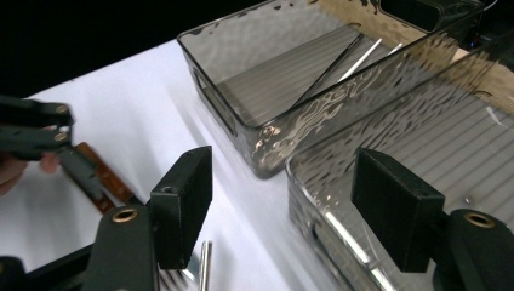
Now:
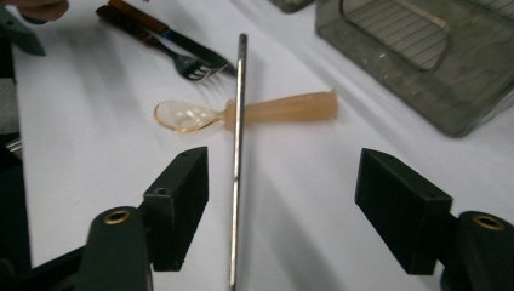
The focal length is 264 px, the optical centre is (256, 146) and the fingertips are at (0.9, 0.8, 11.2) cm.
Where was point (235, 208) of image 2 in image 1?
out of view
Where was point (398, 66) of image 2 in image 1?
out of view
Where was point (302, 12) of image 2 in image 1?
[275, 179]
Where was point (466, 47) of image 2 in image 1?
out of view
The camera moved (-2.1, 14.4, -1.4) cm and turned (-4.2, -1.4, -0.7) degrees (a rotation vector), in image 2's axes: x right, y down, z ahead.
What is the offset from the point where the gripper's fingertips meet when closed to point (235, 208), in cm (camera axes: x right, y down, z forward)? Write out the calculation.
Same point in image 1: out of view, so can't triangulate
Depth ~ 16.0 cm
Right of the camera = (x - centre x) * depth / focal length = (235 - 256) * 16.0 / 264 = -1.3 cm
Down from the camera = (y - centre y) * depth / focal length = (208 - 146) * 16.0 / 264 = 3.8 cm
Offset = (right, down, depth) - fingertips = (-1.3, 3.8, 16.0) - (0.9, 0.8, 11.2) = (-2.2, 3.0, 4.8) cm
Between the fingers? no
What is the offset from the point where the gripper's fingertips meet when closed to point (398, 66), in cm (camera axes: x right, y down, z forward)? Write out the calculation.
Same point in image 1: out of view, so can't triangulate
Depth ~ 17.3 cm
Right of the camera = (x - centre x) * depth / focal length = (398 - 256) * 17.3 / 264 = 9.3 cm
Down from the camera = (y - centre y) * depth / focal length = (66 - 146) * 17.3 / 264 = -5.2 cm
Offset = (right, down, depth) - fingertips = (9.3, -5.2, 17.3) - (0.9, 0.8, 11.2) = (8.4, -6.0, 6.1) cm
Between the fingers? no
